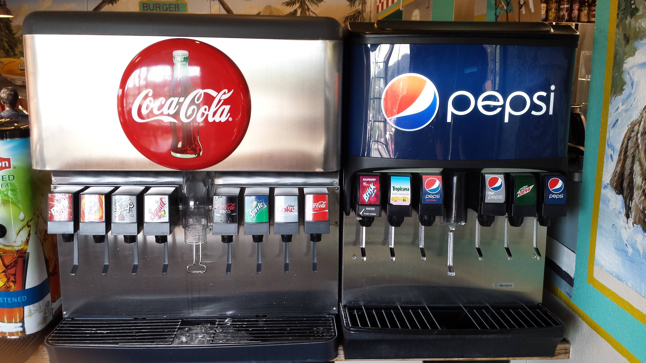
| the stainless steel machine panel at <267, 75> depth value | 129 cm |
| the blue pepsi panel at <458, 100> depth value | 128 cm |
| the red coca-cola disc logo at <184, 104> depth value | 126 cm |
